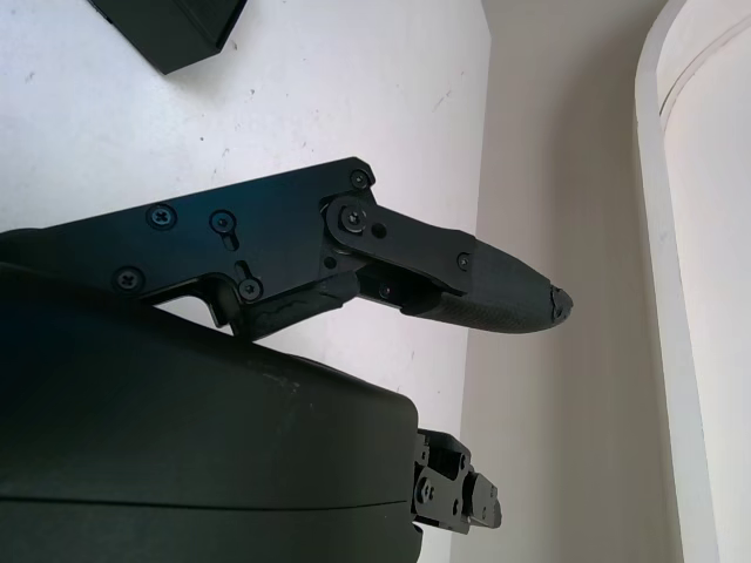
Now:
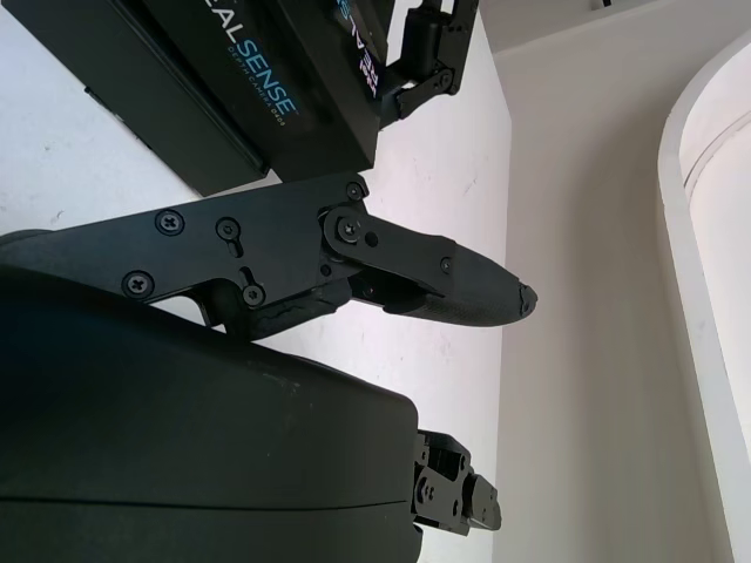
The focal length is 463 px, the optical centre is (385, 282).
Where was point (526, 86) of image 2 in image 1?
[510, 1]
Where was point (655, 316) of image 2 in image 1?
[623, 234]
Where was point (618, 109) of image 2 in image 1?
[603, 25]
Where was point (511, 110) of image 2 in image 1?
[494, 28]
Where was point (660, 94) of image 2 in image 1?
[646, 8]
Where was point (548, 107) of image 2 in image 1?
[532, 24]
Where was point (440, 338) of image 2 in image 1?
hidden
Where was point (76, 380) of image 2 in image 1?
on the gripper
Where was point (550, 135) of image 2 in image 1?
[533, 54]
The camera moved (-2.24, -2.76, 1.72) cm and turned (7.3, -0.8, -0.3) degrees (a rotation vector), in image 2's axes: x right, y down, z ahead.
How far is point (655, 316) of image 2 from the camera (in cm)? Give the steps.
Match in image 1: (623, 234)
Lens distortion: small
With the camera's turn undone = (623, 234) rotated by (-7.3, 0.8, 0.3) degrees = (630, 294)
Shift in x = 630 - 655 = -25 px
Pixels from centre = 630 - 385 = 245 px
Depth = (focal length * move right - pixels from centre * move ahead) / shift = (463 * (-2.24) - 245 * 1.72) / (-25) = (-1037.12 - 421.4) / (-25) = -1458.52 / (-25) = 58.3 cm
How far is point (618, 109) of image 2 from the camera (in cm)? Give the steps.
Match in image 1: (603, 25)
Lens distortion: small
With the camera's turn undone = (603, 25) rotated by (-7.3, 0.8, 0.3) degrees = (599, 97)
Shift in x = 599 - 618 = -19 px
Pixels from centre = 599 - 385 = 214 px
Depth = (focal length * move right - pixels from centre * move ahead) / shift = (463 * (-2.24) - 214 * 1.72) / (-19) = (-1037.12 - 368.08) / (-19) = -1405.2 / (-19) = 74.0 cm
